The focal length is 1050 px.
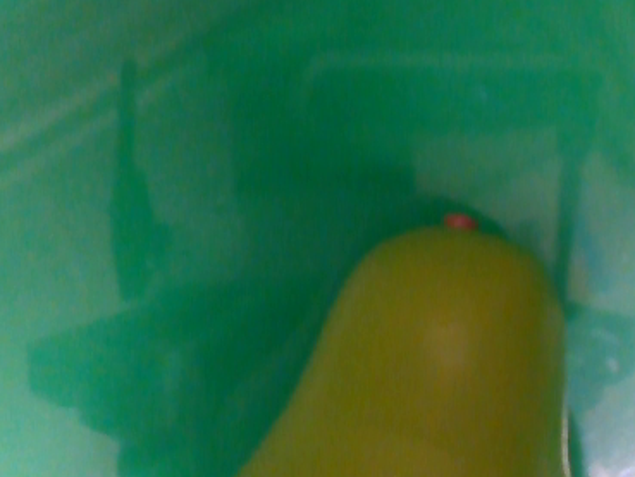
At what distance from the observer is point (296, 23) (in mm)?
154

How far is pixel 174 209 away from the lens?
158mm

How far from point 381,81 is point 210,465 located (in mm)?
64

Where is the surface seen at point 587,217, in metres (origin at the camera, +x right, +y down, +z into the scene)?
(0.041, -0.003, 0.158)

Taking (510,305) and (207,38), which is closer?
(510,305)

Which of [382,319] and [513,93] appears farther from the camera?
[513,93]

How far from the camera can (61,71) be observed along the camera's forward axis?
15.5 cm

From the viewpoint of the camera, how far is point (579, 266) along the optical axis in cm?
15.9

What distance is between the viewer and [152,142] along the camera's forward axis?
156 mm

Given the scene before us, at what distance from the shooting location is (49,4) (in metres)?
0.153

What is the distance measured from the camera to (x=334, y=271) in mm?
159

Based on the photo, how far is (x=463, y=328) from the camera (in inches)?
5.03

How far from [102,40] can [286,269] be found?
1.68 inches

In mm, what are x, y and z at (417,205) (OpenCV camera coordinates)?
(15, -5, 157)

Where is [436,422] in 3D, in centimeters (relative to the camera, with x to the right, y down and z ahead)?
(1.4, 2.1, 12.2)

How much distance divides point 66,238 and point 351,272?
0.044m

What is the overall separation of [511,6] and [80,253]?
7.4 centimetres

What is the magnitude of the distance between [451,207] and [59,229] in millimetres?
58

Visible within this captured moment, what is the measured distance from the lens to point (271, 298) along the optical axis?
0.160 metres

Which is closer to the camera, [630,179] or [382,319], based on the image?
[382,319]

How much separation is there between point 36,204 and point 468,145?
0.211 feet
